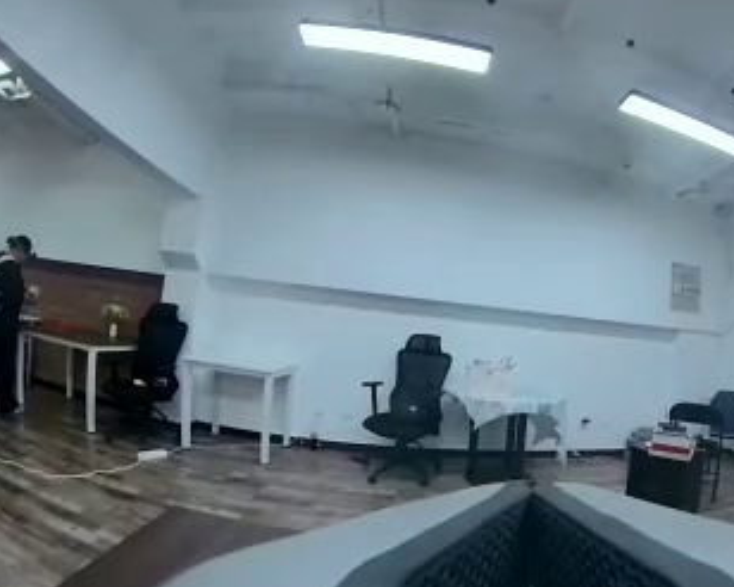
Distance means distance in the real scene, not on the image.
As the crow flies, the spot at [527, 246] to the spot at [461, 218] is seventy-six centimetres.
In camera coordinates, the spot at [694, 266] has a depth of three hundred seven centimetres.
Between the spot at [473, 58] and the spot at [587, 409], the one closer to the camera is the spot at [473, 58].
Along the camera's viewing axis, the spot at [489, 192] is three hundred fifty-six centimetres out.
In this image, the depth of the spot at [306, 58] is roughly three hundred thirty-six centimetres.
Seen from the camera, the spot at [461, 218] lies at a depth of three hundred fifty-eight centimetres.
